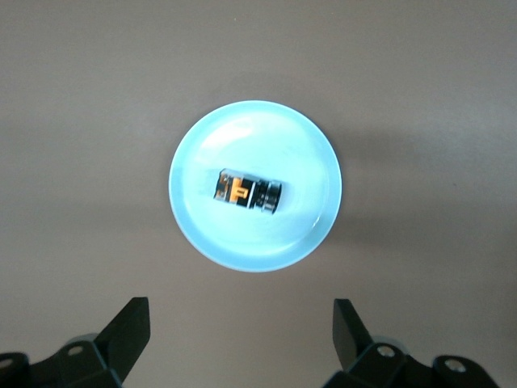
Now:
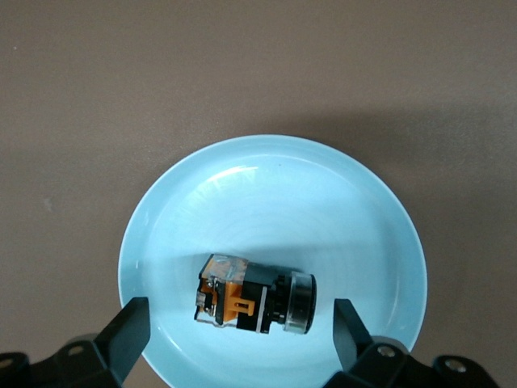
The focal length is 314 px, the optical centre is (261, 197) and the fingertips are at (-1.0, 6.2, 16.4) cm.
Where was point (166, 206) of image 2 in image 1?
[200, 138]
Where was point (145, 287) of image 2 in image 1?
[183, 183]
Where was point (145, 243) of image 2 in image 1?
[186, 159]
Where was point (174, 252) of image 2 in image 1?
[202, 165]
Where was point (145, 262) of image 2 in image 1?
[184, 169]
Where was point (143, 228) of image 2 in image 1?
[186, 149]
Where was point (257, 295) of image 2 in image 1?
[250, 186]
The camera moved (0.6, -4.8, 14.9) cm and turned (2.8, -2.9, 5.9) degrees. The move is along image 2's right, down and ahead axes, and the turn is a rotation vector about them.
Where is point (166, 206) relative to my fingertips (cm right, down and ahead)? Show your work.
Match in image 1: (200, 138)
Lens distortion: small
Corrected for the turn = (200, 138) rotated by (-2.8, 2.9, -5.9) degrees = (212, 160)
Disparity in x = 212 − 166 = 46 px
Pixels from centre = 212 − 261 = -49 px
Depth = (focal length × move right − pixels from centre × move ahead) / disparity = (314 × 0.6 − (-49) × 14.9) / 46 = (188.4 − (-730.1)) / 46 = 918.5 / 46 = 20.0 cm
Right of the camera = (x − centre x) × depth / focal length = (166 − 261) × 20.0 / 314 = -6.1 cm
Down from the camera = (y − centre y) × depth / focal length = (206 − 197) × 20.0 / 314 = 0.6 cm
Offset = (right, down, depth) − fingertips = (-6.1, 0.6, 20.0) − (-1.0, 6.2, 16.4) = (-5.1, -5.6, 3.6) cm
Between the fingers? no
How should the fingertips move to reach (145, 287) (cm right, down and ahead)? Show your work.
Match in image 1: (183, 183)
Lens distortion: small
Corrected for the turn = (183, 183) rotated by (-2.8, 2.9, -5.9) degrees = (199, 206)
Disparity in y = 206 − 287 = -81 px
Pixels from centre = 206 − 197 = 9 px
Depth = (focal length × move down − pixels from centre × move ahead) / disparity = (314 × (-4.8) − 9 × 14.9) / (-81) = (-1507.2 − 134.1) / (-81) = -1641.3 / (-81) = 20.3 cm
Right of the camera = (x − centre x) × depth / focal length = (145 − 261) × 20.3 / 314 = -7.5 cm
Down from the camera = (y − centre y) × depth / focal length = (287 − 197) × 20.3 / 314 = 5.8 cm
Offset = (right, down, depth) − fingertips = (-7.5, 5.8, 20.3) − (-1.0, 6.2, 16.4) = (-6.5, -0.4, 3.9) cm
Between the fingers? no
